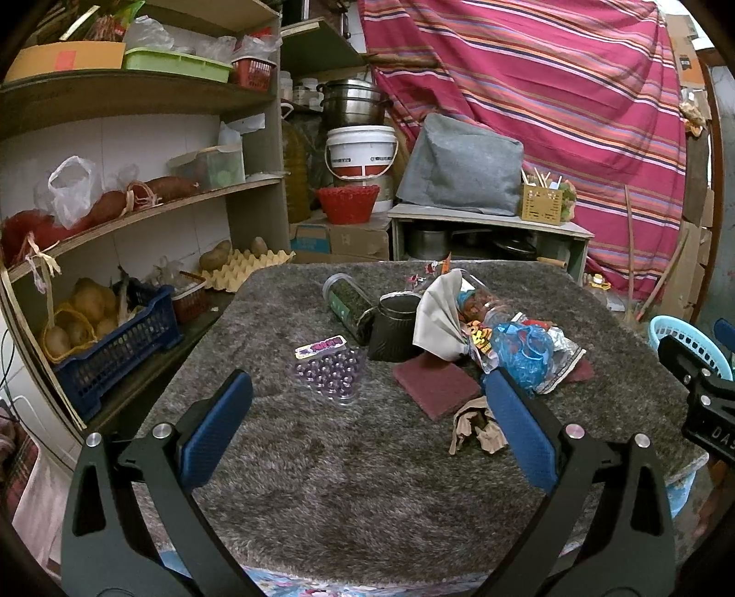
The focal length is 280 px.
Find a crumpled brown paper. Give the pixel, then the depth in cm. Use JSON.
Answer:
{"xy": [472, 426], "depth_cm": 22.0}

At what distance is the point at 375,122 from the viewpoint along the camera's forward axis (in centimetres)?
104.7

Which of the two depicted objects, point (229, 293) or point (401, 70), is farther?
point (401, 70)

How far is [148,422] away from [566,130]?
165.4 cm

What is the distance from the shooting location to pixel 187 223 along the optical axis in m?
0.77

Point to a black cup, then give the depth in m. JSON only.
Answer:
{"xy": [393, 329], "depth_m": 0.320}

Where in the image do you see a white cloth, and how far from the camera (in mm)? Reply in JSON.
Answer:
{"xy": [438, 316], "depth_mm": 309}

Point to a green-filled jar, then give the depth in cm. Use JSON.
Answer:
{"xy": [346, 305], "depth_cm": 39.5}

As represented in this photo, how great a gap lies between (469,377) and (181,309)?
2.067ft

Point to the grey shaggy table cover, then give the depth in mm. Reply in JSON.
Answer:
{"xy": [322, 459], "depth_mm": 218}

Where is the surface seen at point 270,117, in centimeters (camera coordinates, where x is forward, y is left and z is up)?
(76.8, 32.0, 57.8)

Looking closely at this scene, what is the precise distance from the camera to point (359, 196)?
3.038 ft

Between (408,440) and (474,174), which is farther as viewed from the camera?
(474,174)

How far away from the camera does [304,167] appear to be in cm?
105.8

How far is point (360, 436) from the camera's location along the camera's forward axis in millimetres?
240

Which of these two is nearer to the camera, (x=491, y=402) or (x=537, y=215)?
(x=491, y=402)

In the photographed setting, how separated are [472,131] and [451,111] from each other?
249 mm

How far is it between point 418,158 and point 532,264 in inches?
26.07

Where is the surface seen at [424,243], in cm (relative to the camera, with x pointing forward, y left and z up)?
(106.4, -21.8, 18.8)

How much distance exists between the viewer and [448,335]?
1.027 feet

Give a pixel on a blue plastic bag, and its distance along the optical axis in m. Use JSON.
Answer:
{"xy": [523, 353], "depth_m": 0.205}

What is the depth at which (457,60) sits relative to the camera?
92.4cm

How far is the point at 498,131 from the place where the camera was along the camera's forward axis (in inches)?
40.72
